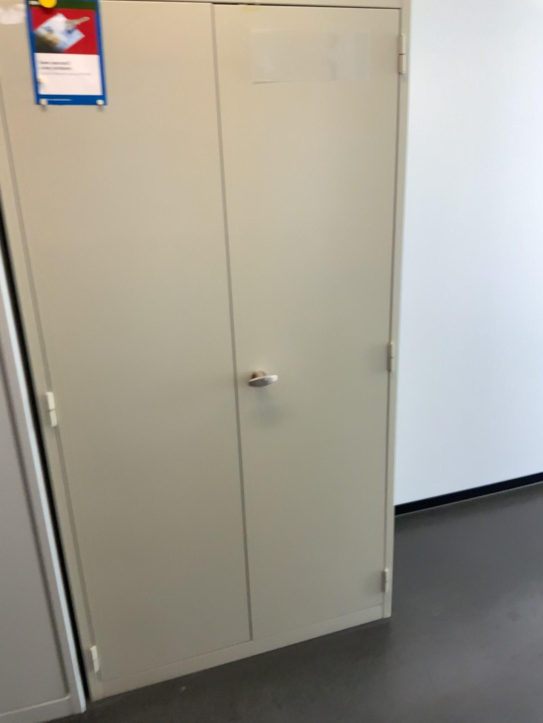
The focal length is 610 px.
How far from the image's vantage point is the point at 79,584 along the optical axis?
1696 mm

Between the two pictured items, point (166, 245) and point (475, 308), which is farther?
point (475, 308)

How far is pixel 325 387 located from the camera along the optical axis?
5.74ft

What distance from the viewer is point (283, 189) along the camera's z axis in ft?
5.04

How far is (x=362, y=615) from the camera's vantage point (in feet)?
6.74

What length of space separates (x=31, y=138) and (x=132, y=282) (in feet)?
1.26

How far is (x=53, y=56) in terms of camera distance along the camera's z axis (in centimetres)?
129

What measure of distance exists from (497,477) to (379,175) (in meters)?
1.74

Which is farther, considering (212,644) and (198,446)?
(212,644)

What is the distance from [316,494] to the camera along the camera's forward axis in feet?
6.09

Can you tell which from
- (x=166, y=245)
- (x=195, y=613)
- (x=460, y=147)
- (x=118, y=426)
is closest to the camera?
(x=166, y=245)

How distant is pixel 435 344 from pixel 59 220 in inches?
62.2

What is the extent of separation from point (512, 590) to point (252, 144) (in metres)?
1.78

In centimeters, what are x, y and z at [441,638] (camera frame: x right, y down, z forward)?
(56, 93, 199)

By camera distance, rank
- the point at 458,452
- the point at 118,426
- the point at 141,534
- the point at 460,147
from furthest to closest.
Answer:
the point at 458,452 → the point at 460,147 → the point at 141,534 → the point at 118,426

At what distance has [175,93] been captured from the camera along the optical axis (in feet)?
4.54

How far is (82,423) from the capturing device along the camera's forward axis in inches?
61.2

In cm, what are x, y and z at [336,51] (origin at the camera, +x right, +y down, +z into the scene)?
(16, -73, 147)

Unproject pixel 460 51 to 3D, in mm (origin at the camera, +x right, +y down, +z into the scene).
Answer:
(658, -1046, 2096)

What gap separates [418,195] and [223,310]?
1.01 metres

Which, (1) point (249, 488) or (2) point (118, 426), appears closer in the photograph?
(2) point (118, 426)

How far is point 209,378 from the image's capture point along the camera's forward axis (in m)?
1.63

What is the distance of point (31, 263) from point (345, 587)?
1406mm
